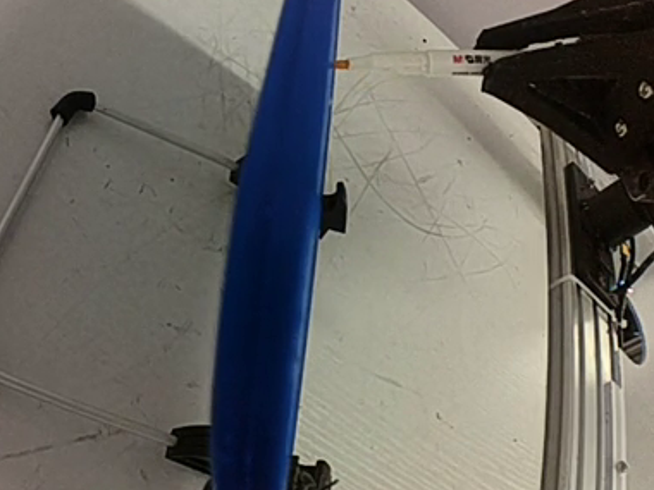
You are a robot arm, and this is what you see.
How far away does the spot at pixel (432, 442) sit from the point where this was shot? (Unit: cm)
33.0cm
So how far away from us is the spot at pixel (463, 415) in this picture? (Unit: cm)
35.9cm
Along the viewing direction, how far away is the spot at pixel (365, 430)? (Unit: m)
0.304m
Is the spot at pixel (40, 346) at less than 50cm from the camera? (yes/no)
yes
